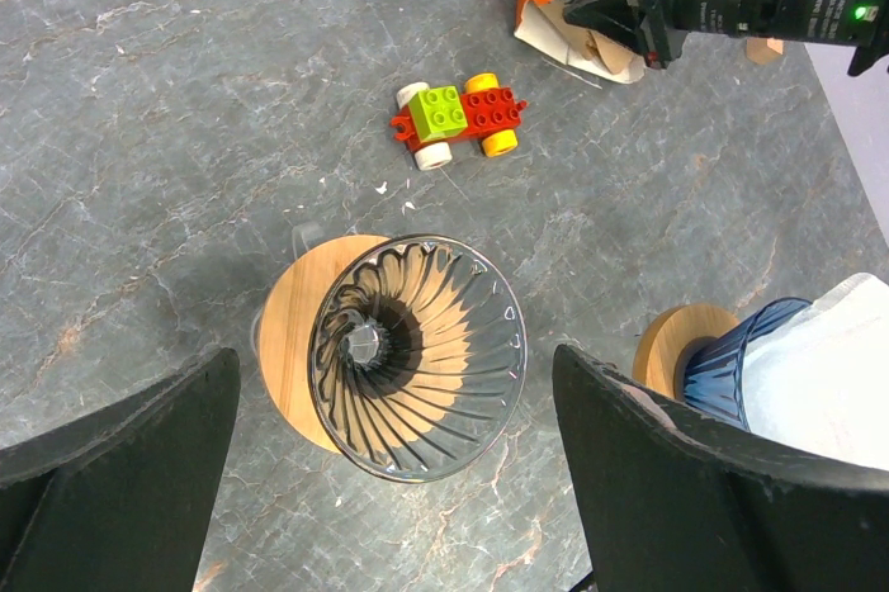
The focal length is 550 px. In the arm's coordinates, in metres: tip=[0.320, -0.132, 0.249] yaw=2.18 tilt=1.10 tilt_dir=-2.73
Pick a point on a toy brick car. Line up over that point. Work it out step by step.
Toy brick car: pixel (441, 117)
Spot straight below the gripper: (318, 370)
Error right in the image ≈ 0.106 m
Error up in the image ≈ 0.181 m
Image right, in the arm's axes = (cos(yaw), sin(yaw)) = (cos(2.18), sin(2.18)) = (-0.572, 0.820)
Image up, in the arm's axes = (-sin(yaw), cos(yaw)) = (-0.820, -0.572)
Move = error right × image right + error up × image up = 0.106 × (-0.572, 0.820) + 0.181 × (-0.820, -0.572) = (-0.209, -0.017) m
Goal = tip + move = (0.320, -0.132) + (-0.209, -0.017) = (0.111, -0.149) m
Distance to move = √((-0.209)² + (-0.017)²) = 0.210 m
Lined up already (within 0.02 m)? 0.210 ≥ 0.02, so no
